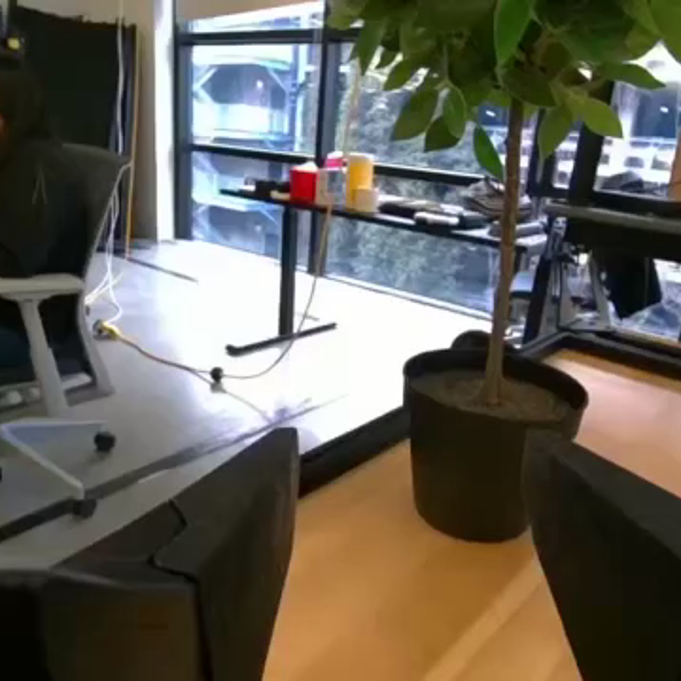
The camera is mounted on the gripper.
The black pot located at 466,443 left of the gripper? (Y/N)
N
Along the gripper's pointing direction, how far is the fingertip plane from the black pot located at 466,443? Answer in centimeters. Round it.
approximately 22 cm
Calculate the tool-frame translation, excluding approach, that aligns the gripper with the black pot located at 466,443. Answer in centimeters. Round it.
right: 5 cm; down: 12 cm
